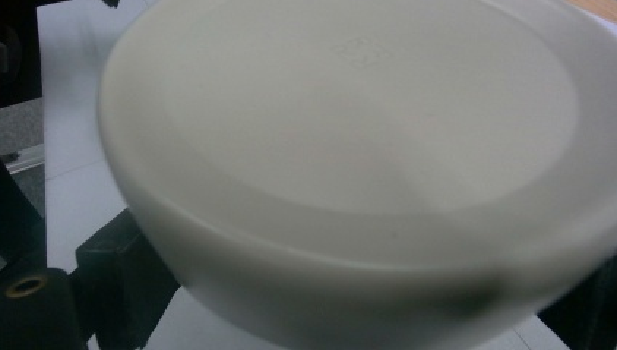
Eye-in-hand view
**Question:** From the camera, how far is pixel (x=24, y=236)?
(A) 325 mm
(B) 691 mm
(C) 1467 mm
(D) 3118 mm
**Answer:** A

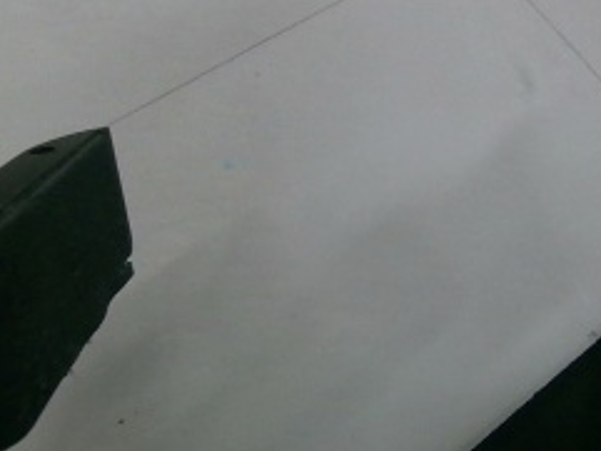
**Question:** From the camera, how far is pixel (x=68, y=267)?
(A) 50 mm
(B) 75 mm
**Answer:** B

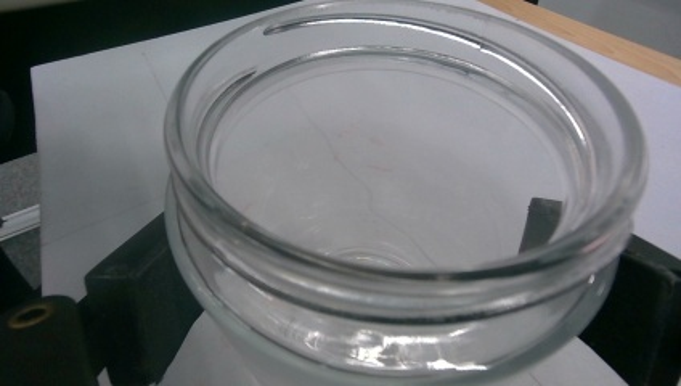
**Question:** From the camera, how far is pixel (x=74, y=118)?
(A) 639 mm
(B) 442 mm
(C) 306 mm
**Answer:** C

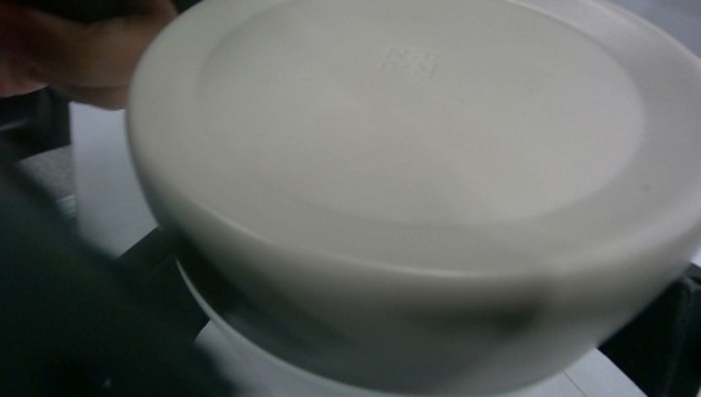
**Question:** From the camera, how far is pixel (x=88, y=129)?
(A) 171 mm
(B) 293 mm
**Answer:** B

